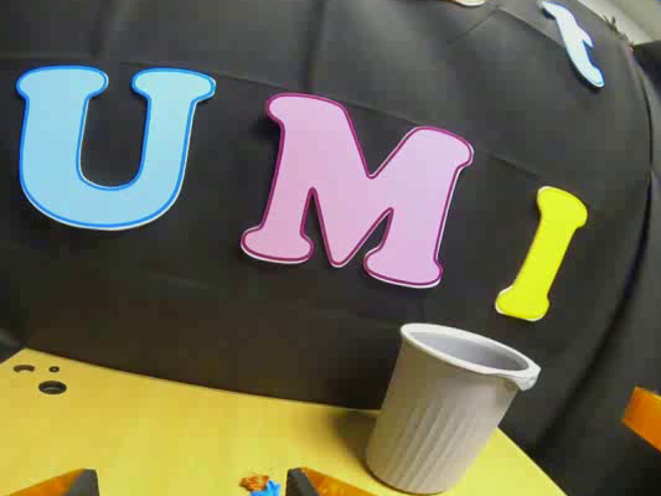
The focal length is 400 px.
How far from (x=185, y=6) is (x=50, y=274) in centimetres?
57.6

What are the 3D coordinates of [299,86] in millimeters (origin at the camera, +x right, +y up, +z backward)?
(-28, 286, -577)

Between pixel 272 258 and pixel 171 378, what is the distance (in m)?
0.330

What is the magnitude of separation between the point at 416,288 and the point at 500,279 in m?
0.182

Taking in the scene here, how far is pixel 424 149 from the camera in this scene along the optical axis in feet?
2.139

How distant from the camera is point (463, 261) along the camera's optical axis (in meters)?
0.698

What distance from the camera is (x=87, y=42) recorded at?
47.1 centimetres

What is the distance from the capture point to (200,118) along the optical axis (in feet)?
1.831

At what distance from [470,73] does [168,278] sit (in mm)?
696

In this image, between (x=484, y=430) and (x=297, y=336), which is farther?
(x=297, y=336)

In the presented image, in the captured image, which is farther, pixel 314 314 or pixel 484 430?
pixel 314 314

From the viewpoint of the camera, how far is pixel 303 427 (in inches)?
25.28

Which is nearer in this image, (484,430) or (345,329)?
(484,430)

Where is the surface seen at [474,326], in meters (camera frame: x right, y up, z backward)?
(0.292, -0.157, -0.733)

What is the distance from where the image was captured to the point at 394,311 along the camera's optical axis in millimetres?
699

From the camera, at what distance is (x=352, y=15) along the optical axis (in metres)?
0.565

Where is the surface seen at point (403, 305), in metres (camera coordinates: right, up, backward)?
(0.135, -0.110, -0.699)

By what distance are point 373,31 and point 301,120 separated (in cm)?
23.3

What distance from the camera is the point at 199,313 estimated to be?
635 millimetres

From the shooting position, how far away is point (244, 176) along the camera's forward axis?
599mm

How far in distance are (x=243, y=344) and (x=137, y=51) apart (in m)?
0.590
